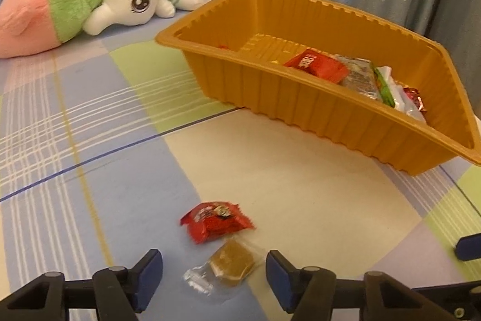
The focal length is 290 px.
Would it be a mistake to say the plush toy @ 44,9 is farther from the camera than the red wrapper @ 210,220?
No.
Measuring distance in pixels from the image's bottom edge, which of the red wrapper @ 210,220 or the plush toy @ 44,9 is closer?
The red wrapper.
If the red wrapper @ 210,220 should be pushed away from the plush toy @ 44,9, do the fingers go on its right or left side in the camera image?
Left.
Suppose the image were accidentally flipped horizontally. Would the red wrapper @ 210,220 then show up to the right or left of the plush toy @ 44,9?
Left.
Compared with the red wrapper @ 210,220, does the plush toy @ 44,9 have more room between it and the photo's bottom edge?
Yes.
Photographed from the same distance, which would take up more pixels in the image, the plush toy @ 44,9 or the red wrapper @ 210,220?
The plush toy.
